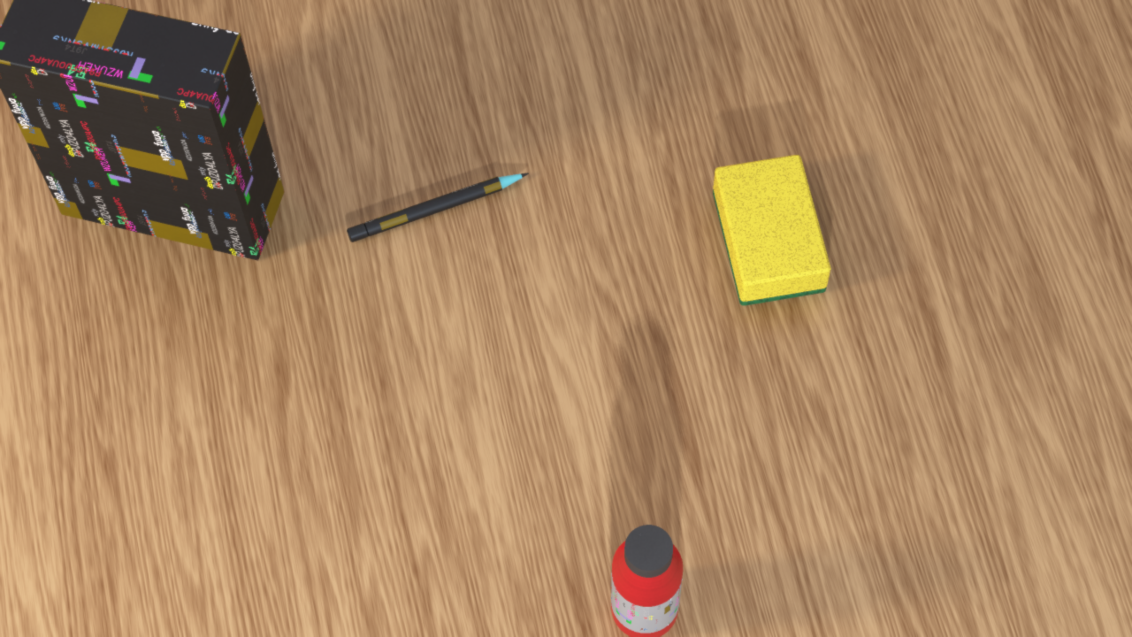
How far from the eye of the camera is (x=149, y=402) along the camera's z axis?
1.409 metres

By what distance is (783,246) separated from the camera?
1418 mm

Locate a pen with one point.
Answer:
[431, 207]

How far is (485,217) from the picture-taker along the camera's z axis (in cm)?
147.2

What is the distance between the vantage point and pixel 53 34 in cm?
130.0

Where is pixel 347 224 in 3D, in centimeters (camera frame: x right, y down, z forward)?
(-16.1, -6.9, 147.1)

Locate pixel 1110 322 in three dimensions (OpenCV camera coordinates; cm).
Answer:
(38.8, 0.3, 142.6)

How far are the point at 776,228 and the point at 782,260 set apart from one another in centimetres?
2.6

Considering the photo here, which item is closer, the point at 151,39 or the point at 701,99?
the point at 151,39

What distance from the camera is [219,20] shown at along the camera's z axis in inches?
61.14

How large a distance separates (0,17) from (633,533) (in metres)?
0.684

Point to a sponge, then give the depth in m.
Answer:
[770,230], 1.424 m

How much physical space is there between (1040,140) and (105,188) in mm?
685

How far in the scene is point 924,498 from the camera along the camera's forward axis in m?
1.369

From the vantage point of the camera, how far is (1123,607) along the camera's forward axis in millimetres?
1332

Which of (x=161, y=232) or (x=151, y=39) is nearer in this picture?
(x=151, y=39)

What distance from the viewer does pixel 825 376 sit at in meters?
1.411

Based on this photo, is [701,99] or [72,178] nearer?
[72,178]

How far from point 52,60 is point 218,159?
12.4 centimetres
